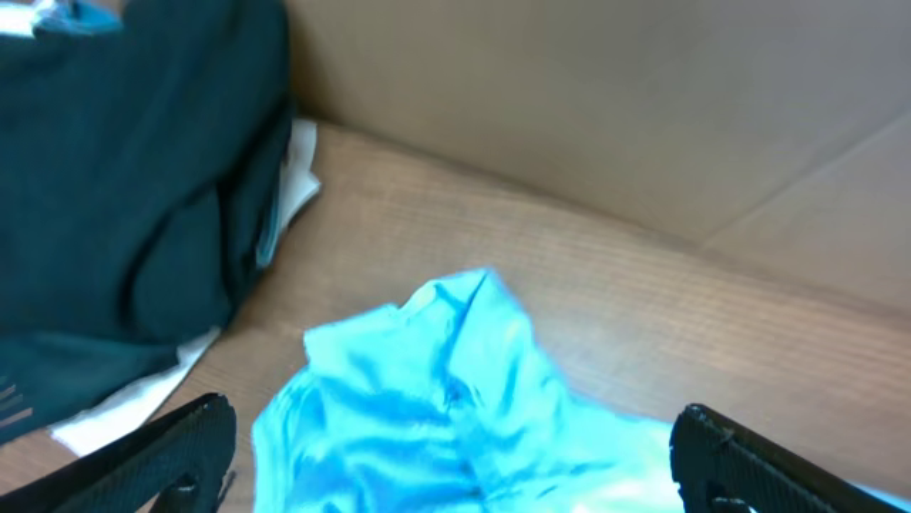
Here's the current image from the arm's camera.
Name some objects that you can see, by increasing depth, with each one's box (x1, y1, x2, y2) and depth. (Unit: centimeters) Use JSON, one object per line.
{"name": "dark green cloth", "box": [0, 0, 293, 443], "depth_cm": 21.1}
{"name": "white cloth", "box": [50, 120, 320, 457], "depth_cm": 29.9}
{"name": "light blue cloth", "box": [253, 271, 682, 513], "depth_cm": 30.6}

